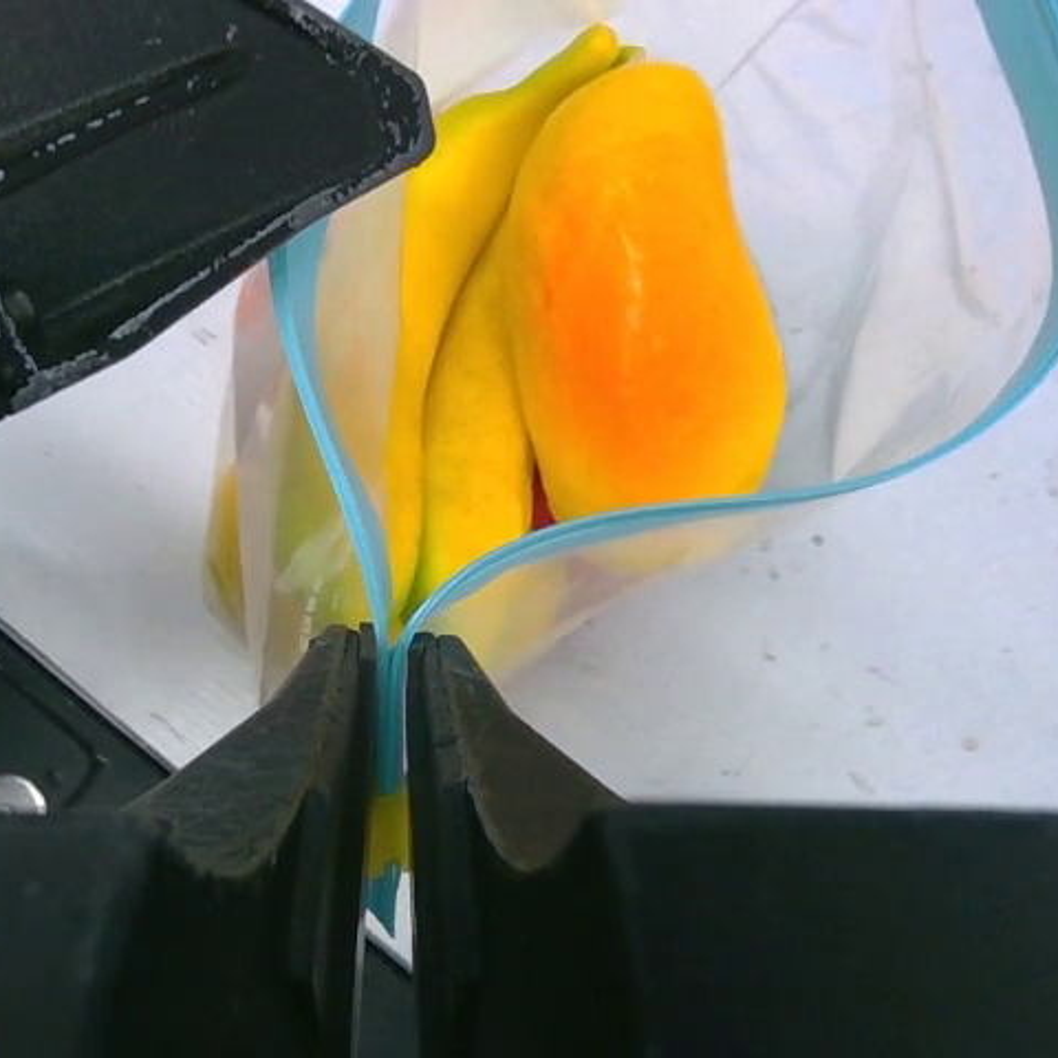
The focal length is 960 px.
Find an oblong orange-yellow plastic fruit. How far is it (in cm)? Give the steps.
Position in the image: (638, 309)
Edge pixels: (586, 86), (679, 498)
Size in the image = √((679 - 586)² + (498 - 86)²) = 422 px
Real size ≈ 9.8 cm
Distance = focal length · real size / size in the image = 960 · 9.8 / 422 = 22.3 cm
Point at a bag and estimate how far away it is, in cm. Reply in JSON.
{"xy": [918, 166], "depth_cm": 39.8}
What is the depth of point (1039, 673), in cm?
36.3
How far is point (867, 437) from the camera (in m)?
0.379
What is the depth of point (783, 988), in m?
0.030
